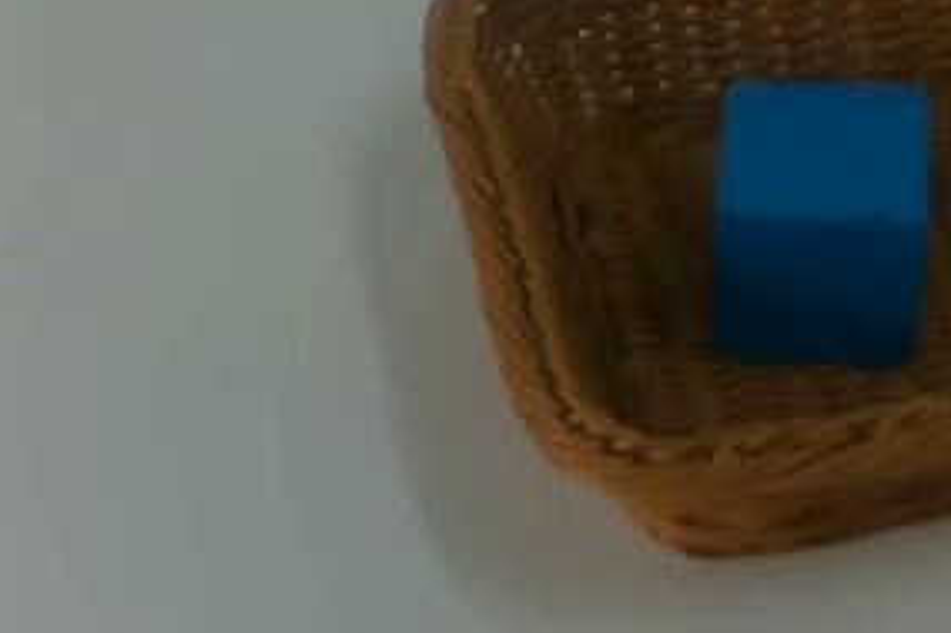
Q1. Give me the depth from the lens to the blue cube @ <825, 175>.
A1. That's 48.7 centimeters.

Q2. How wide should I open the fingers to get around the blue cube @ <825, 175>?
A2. About 4.9 centimeters across.

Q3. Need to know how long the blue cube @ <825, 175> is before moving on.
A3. It's about 6.8 centimeters long.

